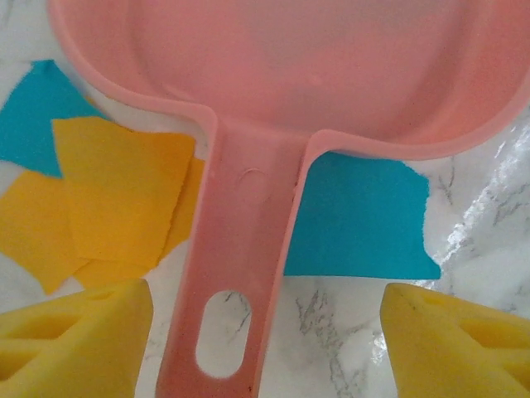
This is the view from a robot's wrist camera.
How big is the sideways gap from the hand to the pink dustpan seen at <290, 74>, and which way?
0.7 cm right
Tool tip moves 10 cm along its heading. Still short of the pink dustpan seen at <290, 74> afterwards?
no
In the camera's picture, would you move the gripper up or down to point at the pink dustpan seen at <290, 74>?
up
